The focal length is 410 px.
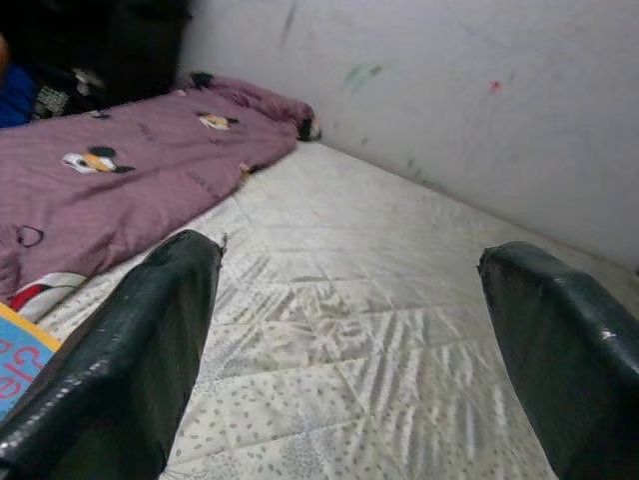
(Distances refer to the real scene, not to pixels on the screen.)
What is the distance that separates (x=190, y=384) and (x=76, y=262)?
60.3cm

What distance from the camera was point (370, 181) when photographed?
52.81 inches

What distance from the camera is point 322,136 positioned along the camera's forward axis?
1523 millimetres

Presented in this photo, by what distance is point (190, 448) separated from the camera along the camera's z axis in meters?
0.45

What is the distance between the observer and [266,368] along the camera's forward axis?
577 millimetres

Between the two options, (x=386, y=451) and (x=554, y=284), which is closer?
(x=554, y=284)

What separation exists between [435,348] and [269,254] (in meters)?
0.36

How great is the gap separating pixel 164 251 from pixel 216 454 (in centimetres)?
45.2

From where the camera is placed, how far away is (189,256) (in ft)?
0.27

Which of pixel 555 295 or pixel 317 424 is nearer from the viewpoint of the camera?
pixel 555 295

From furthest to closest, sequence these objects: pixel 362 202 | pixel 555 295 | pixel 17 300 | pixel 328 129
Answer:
1. pixel 328 129
2. pixel 362 202
3. pixel 17 300
4. pixel 555 295

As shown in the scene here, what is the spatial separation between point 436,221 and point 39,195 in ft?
3.25

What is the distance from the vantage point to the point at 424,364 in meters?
0.69

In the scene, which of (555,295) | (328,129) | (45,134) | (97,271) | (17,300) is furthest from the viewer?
(328,129)

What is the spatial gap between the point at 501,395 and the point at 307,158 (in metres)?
0.91

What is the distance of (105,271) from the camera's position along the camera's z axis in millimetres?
633

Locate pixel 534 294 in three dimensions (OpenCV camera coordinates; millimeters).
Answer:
(41, 11, 77)

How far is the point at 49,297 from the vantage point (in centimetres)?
54.6

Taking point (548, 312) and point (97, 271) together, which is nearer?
point (548, 312)

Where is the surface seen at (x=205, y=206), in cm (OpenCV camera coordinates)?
(-24.8, -6.6, 87.4)

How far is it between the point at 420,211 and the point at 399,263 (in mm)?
369

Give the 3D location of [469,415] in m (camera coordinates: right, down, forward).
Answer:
(0.228, 0.271, 0.622)

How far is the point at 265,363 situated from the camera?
1.914 ft
